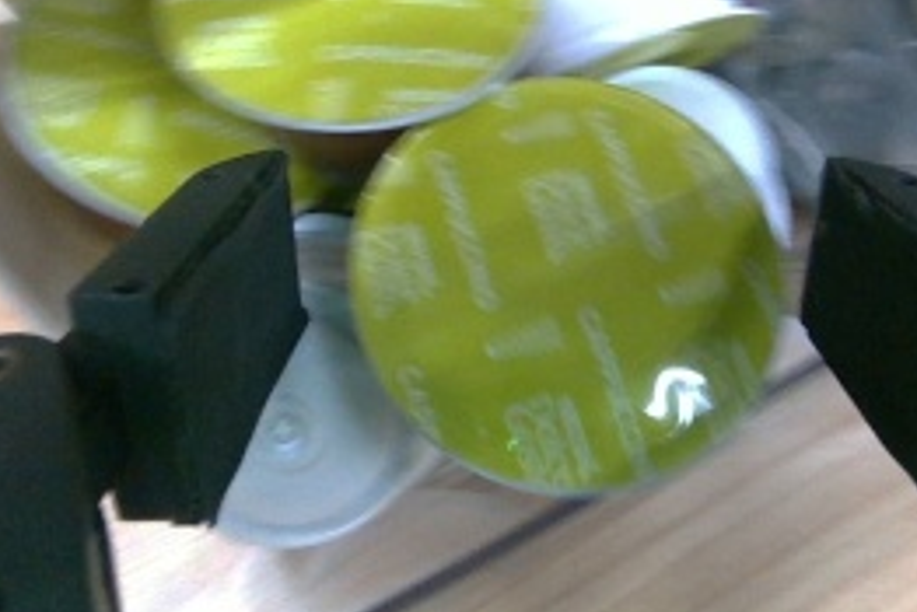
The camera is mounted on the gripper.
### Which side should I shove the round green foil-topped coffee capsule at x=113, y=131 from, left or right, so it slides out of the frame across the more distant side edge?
left

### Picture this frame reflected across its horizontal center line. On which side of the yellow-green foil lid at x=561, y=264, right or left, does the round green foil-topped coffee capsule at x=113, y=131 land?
left

